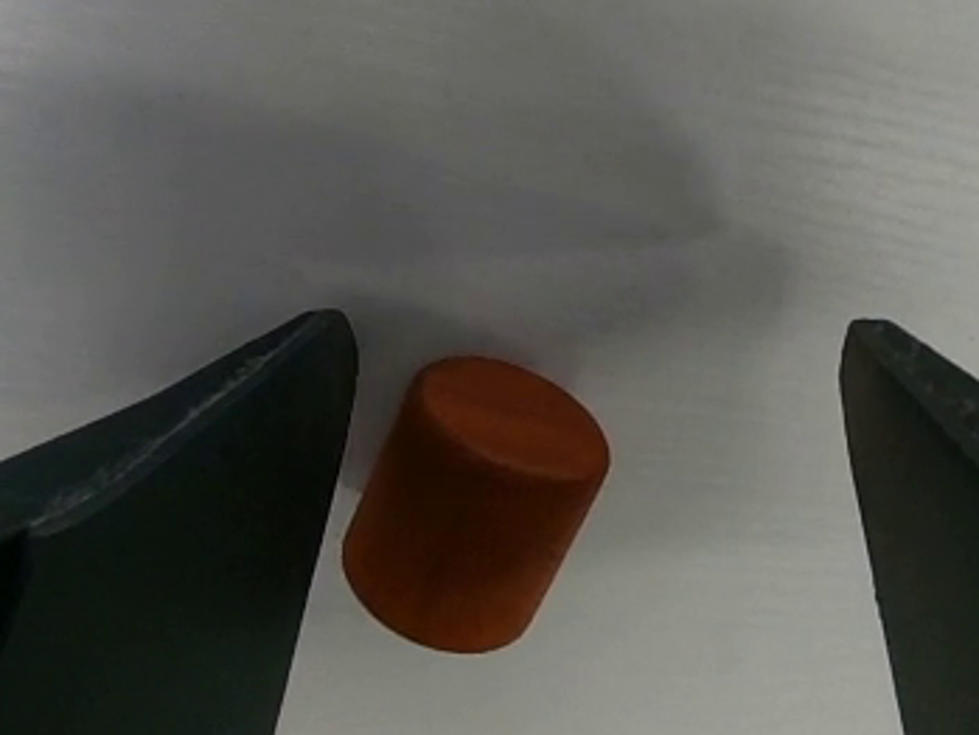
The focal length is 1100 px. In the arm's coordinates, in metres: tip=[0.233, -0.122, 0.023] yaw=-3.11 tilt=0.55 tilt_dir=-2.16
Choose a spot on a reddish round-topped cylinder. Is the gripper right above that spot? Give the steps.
Reddish round-topped cylinder: pixel (475, 500)
Where the gripper would land: (576, 305)
Gap right in the image ≈ -0.020 m
Gap up in the image ≈ -0.012 m
Image right, in the arm's axes = (cos(yaw), sin(yaw)) = (cos(-3.11), sin(-3.11)) = (-1.000, -0.032)
Image up, in the arm's axes = (-sin(yaw), cos(yaw)) = (0.032, -1.000)
Move = gap right × image right + gap up × image up = -0.020 × (-1.000, -0.032) + (-0.012) × (0.032, -1.000) = (0.020, 0.013) m
Target = tip + move = (0.233, -0.122) + (0.020, 0.013) = (0.253, -0.109) m
Length of the move = √(0.020² + 0.013²) = 0.024 m
Lined up (within 0.02 m)? 0.024 ≥ 0.02, so no
